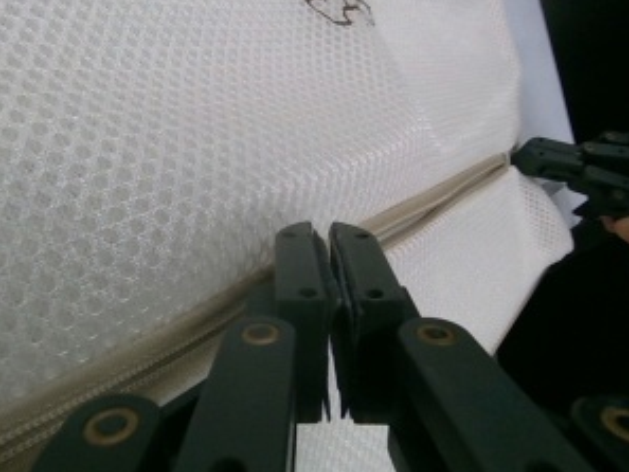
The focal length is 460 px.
Distance from camera: which is greater, the point at [278, 11] or the point at [458, 367]?
[A] the point at [278, 11] [B] the point at [458, 367]
A
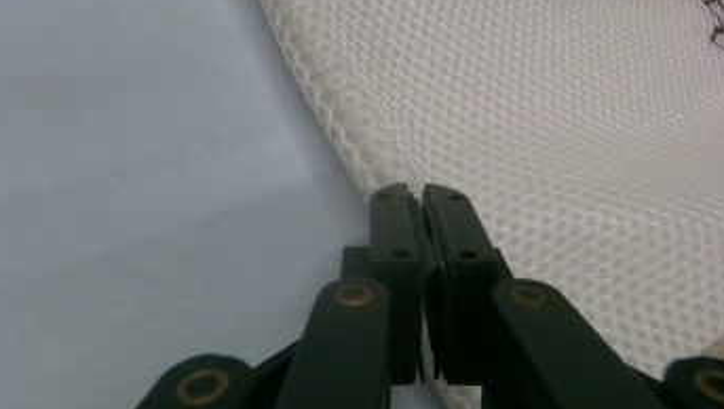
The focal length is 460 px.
Distance from camera: which is greater, the point at [608, 407] or the point at [410, 32]?
[A] the point at [608, 407] [B] the point at [410, 32]
B
